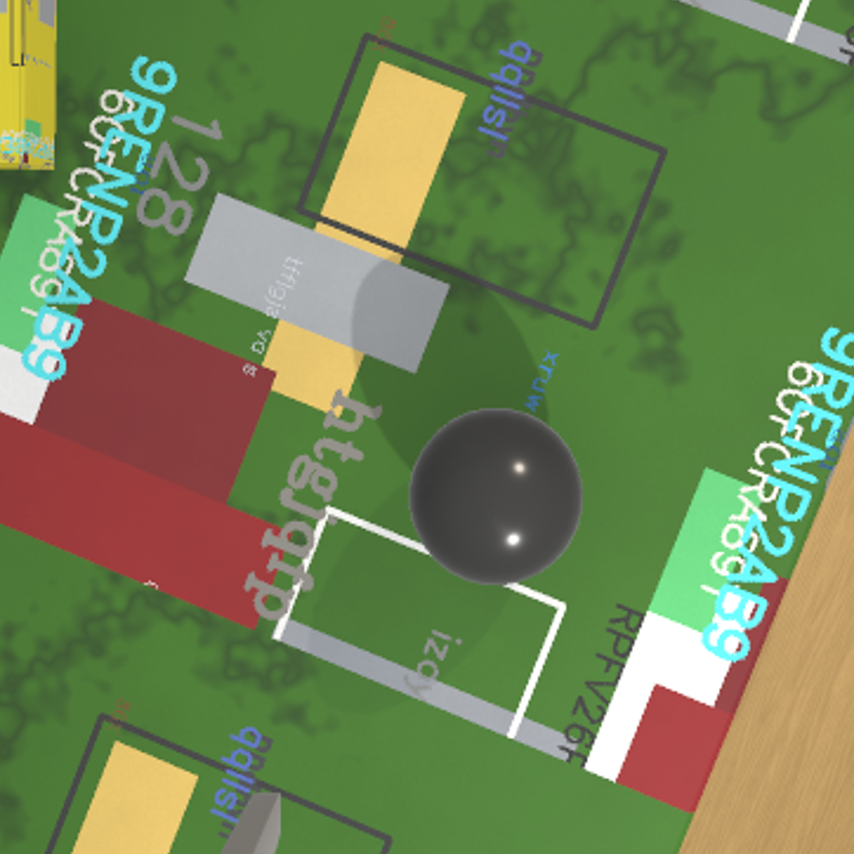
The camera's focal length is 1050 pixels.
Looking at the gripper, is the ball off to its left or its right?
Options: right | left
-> left
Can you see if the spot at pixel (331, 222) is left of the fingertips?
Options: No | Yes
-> Yes
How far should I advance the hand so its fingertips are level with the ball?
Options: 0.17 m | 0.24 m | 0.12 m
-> 0.12 m
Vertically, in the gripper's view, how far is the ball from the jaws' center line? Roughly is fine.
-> 0.01 m up
